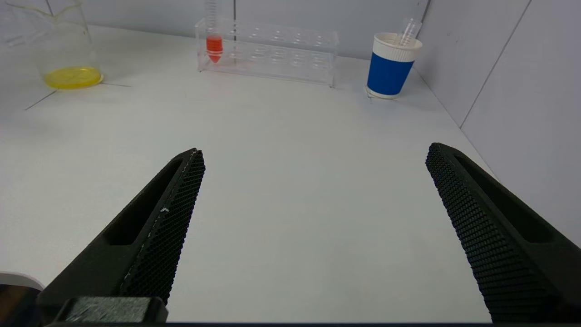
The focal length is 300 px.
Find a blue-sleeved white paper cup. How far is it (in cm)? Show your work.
Location: (392, 57)
Edges: (389, 98), (397, 45)
Apparent span = sqrt((397 - 389)**2 + (98 - 45)**2) = 54 px
True span ~ 8.6 cm
Distance = focal length * true span / apparent span = 300 * 8.6 / 54 = 47.8 cm
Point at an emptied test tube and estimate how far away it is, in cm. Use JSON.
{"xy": [412, 24], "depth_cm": 61.6}
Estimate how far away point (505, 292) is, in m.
0.078
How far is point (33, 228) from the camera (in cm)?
23.8
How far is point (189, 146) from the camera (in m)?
0.341
